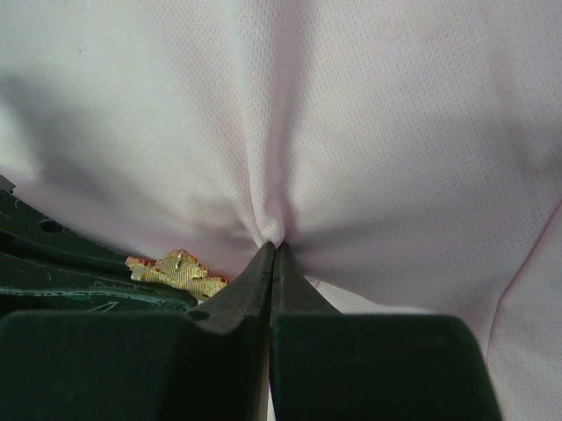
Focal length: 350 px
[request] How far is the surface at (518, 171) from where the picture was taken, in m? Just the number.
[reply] 0.095
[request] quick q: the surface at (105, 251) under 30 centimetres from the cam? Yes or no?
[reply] yes
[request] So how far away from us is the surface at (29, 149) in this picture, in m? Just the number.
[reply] 0.194
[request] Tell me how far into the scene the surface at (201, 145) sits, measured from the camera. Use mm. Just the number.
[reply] 134
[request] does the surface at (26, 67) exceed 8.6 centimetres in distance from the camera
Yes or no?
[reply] yes
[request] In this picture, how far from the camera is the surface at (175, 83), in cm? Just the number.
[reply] 12.8
